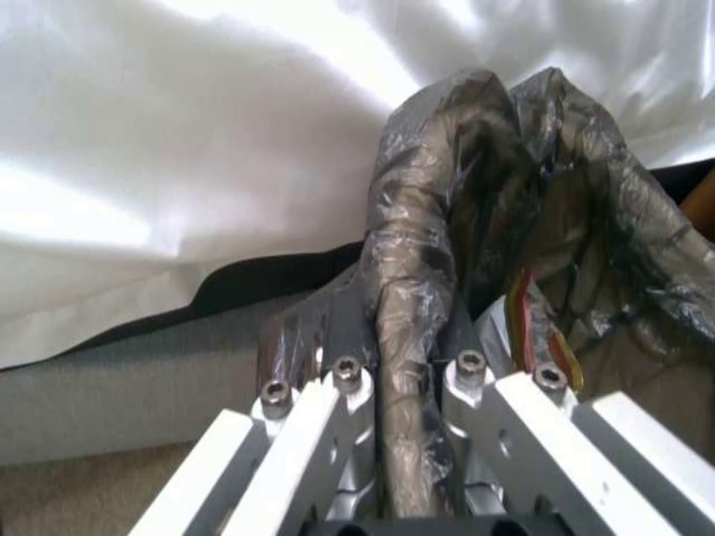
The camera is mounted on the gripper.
Compute the depth of the surface at (269, 295) in camera coordinates.
(A) 147 millimeters
(B) 349 millimeters
(C) 226 millimeters
B
How far away from the viewer does the surface at (144, 376) sit?
(A) 364 millimeters
(B) 231 millimeters
A
Checking: how far is the surface at (652, 132) from my camera right now?
(A) 579 millimeters
(B) 280 millimeters
B
the camera and the surface at (277, 275) less than 130 millimeters apart?
(A) No
(B) Yes
A
What's the depth to the surface at (310, 241)?
(A) 1290 millimeters
(B) 230 millimeters
(C) 409 millimeters
(D) 726 millimeters
B
Camera distance of the surface at (185, 385)?
(A) 381 millimeters
(B) 206 millimeters
(C) 1309 millimeters
(D) 706 millimeters
A
